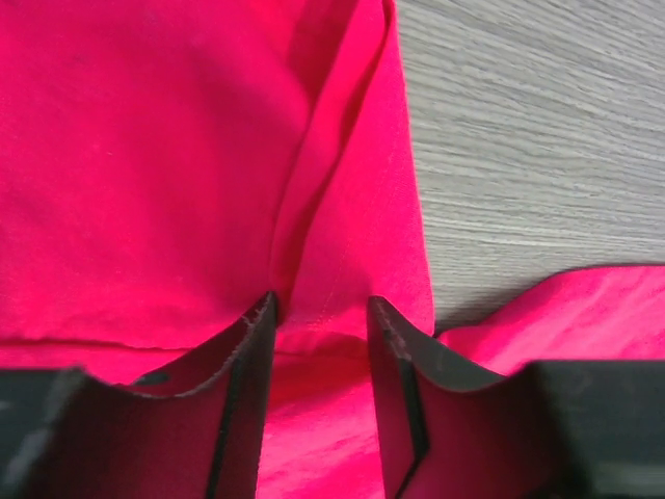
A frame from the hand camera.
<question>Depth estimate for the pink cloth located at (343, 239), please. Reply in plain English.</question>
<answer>Roughly 14.2 centimetres.</answer>
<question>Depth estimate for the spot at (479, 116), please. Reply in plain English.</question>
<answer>Roughly 15.4 centimetres.</answer>
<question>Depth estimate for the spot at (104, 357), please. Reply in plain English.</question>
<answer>Roughly 13.2 centimetres.</answer>
